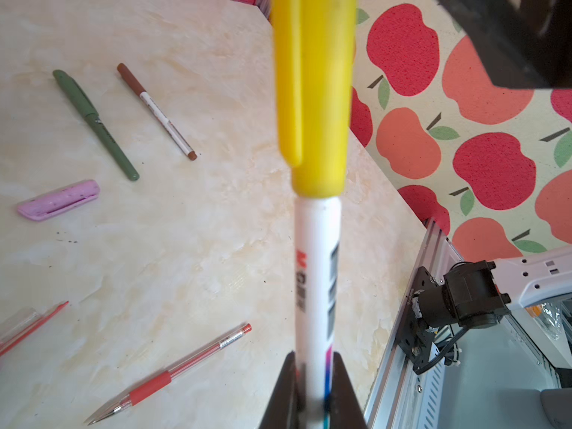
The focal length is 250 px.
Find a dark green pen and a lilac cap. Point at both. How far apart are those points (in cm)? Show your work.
Dark green pen: at (95, 121), depth ≈ 27.6 cm
Lilac cap: at (59, 199), depth ≈ 22.7 cm
Gap across the image ≈ 8.4 cm
Depth gap = 27.6 − 22.7 = 4.9 cm
Total distance = √(gap across the image² + depth gap²) = √(8.4² + 4.9²) = 9.7 cm
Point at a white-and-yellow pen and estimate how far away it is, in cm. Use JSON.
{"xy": [317, 273], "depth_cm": 5.6}
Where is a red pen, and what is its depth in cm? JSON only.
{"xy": [175, 374], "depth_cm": 22.6}
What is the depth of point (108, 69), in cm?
32.6
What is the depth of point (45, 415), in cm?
17.8
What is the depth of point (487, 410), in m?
0.476
